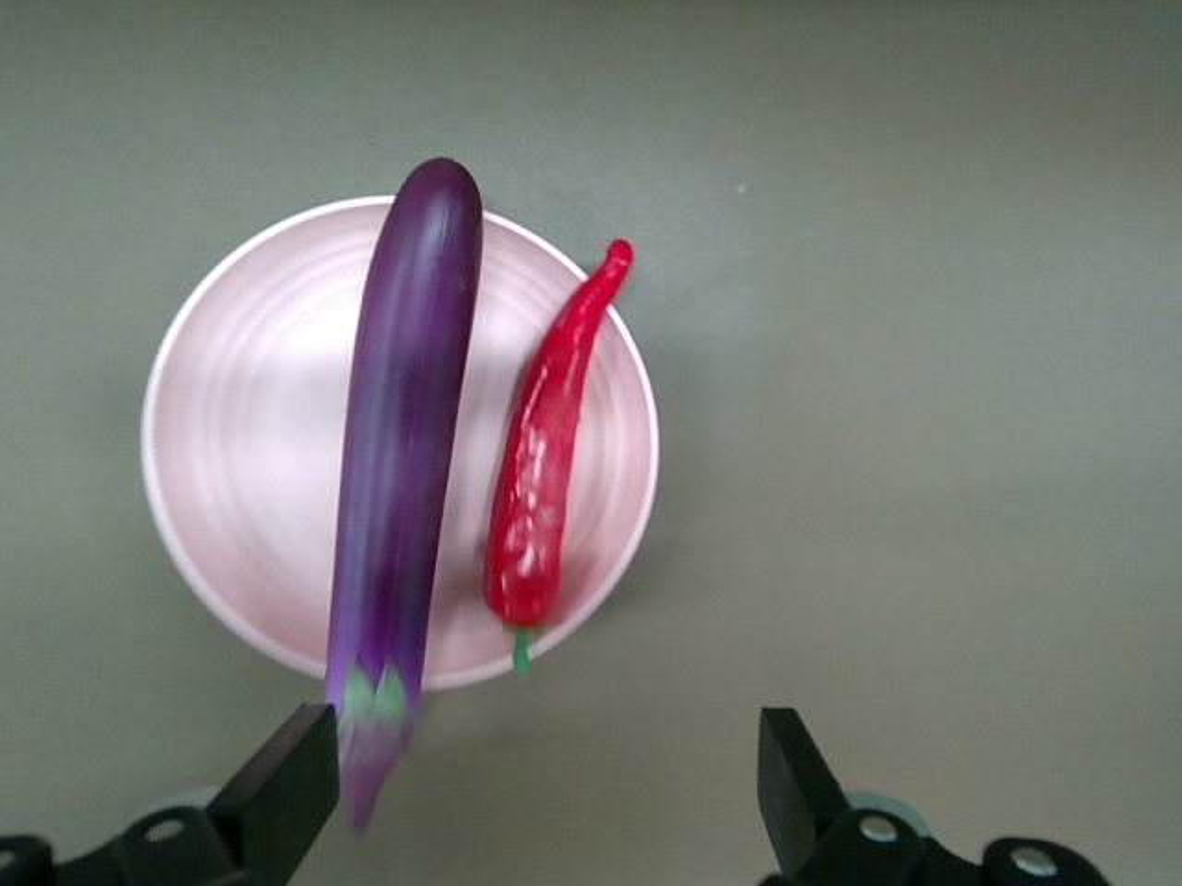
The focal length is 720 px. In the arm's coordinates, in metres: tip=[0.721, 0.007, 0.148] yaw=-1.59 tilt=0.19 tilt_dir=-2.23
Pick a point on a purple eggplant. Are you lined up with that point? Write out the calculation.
Purple eggplant: pixel (398, 480)
Where the gripper would land: (522, 549)
Gap right in the image ≈ -0.042 m
Gap up in the image ≈ 0.035 m
Image right, in the arm's axes = (cos(yaw), sin(yaw)) = (cos(-1.59), sin(-1.59)) = (-0.019, -1.000)
Image up, in the arm's axes = (-sin(yaw), cos(yaw)) = (1.000, -0.019)
Move = gap right × image right + gap up × image up = -0.042 × (-0.019, -1.000) + 0.035 × (1.000, -0.019) = (0.036, 0.041) m
New position = tip + move = (0.721, 0.007) + (0.036, 0.041) = (0.757, 0.048) m
Distance to move = √(0.036² + 0.041²) = 0.055 m
Lined up (within 0.02 m)? 0.055 ≥ 0.02, so no
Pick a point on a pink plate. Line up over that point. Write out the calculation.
Pink plate: pixel (241, 460)
Where the gripper would land: (522, 549)
Gap right in the image ≈ -0.110 m
Gap up in the image ≈ 0.035 m
Image right, in the arm's axes = (cos(yaw), sin(yaw)) = (cos(-1.59), sin(-1.59)) = (-0.019, -1.000)
Image up, in the arm's axes = (-sin(yaw), cos(yaw)) = (1.000, -0.019)
Move = gap right × image right + gap up × image up = -0.110 × (-0.019, -1.000) + 0.035 × (1.000, -0.019) = (0.037, 0.109) m
New position = tip + move = (0.721, 0.007) + (0.037, 0.109) = (0.758, 0.116) m
Distance to move = √(0.037² + 0.109²) = 0.115 m
Already lined up (within 0.02 m)? 0.115 ≥ 0.02, so no
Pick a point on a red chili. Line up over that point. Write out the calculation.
Red chili: pixel (543, 480)
Where the gripper would land: (522, 549)
Gap right in the image ≈ 0.009 m
Gap up in the image ≈ 0.026 m
Image right, in the arm's axes = (cos(yaw), sin(yaw)) = (cos(-1.59), sin(-1.59)) = (-0.019, -1.000)
Image up, in the arm's axes = (-sin(yaw), cos(yaw)) = (1.000, -0.019)
Move = gap right × image right + gap up × image up = 0.009 × (-0.019, -1.000) + 0.026 × (1.000, -0.019) = (0.026, -0.009) m
New position = tip + move = (0.721, 0.007) + (0.026, -0.009) = (0.747, -0.002) m
Distance to move = √(0.026² + (-0.009)²) = 0.028 m
Already lined up (within 0.02 m)? 0.028 ≥ 0.02, so no
